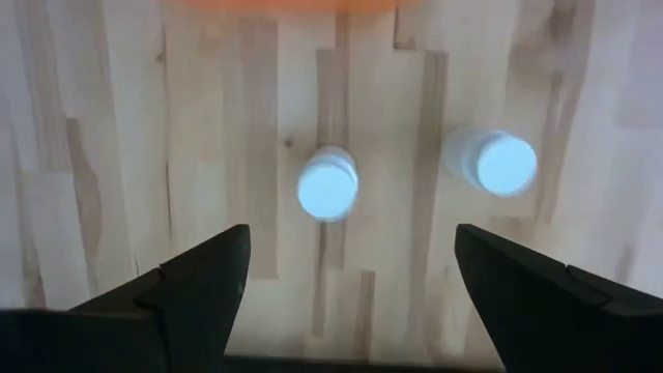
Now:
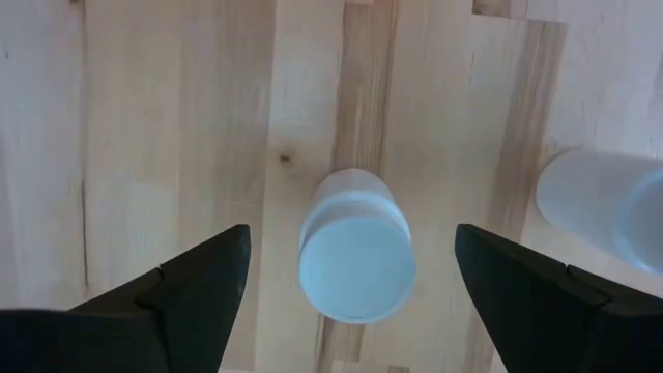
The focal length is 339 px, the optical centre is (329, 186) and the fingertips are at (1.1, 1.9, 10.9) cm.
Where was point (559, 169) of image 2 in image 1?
[454, 139]
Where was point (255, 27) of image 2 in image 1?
[266, 67]
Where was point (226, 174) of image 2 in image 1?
[253, 155]
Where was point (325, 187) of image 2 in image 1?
[313, 156]
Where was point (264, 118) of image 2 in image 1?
[275, 121]
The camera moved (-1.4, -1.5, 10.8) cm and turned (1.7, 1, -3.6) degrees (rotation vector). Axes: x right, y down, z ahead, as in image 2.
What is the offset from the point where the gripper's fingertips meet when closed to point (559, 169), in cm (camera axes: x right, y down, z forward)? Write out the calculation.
In image 1: (454, 139)
Lens distortion: small
Without the rotation = (454, 139) rotated by (-1.7, -1, 3.6) degrees = (449, 157)
Disparity in x = 449 − 559 = -110 px
Pixels from centre = 449 − 329 = 120 px
Depth = (focal length × move right − pixels from centre × move ahead) ÷ disparity = (339 × (-1.4) − 120 × 10.8) ÷ (-110) = (-474.6 − 1296) ÷ (-110) = -1770.6 ÷ (-110) = 16.1 cm
Right of the camera ≈ 11.1 cm
Down from the camera ≈ -0.8 cm
Offset = (right, down, depth) − fingertips = (11.1, -0.8, 16.1) − (1.1, 1.9, 10.9) = (10.0, -2.7, 5.2) cm
Between the fingers? no
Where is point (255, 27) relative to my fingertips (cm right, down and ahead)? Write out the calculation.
In image 1: (266, 67)
Lens distortion: small
Without the rotation = (266, 67) rotated by (-1.7, -1, 3.6) degrees = (268, 74)
Disparity in y = 74 − 27 = 47 px
Pixels from centre = 74 − 186 = -112 px
Depth = (focal length × move down − pixels from centre × move ahead) ÷ disparity = (339 × (-1.5) − (-112) × 10.8) ÷ 47 = (-508.5 − (-1209.6)) ÷ 47 = 701.1 ÷ 47 = 14.9 cm
Right of the camera = (x − centre x) × depth ÷ focal length = (255 − 329) × 14.9 ÷ 339 = -3.3 cm
Down from the camera = (y − centre y) × depth ÷ focal length = (27 − 186) × 14.9 ÷ 339 = -7.0 cm
Offset = (right, down, depth) − fingertips = (-3.3, -7.0, 14.9) − (1.1, 1.9, 10.9) = (-4.4, -8.9, 4.0) cm
Between the fingers? no
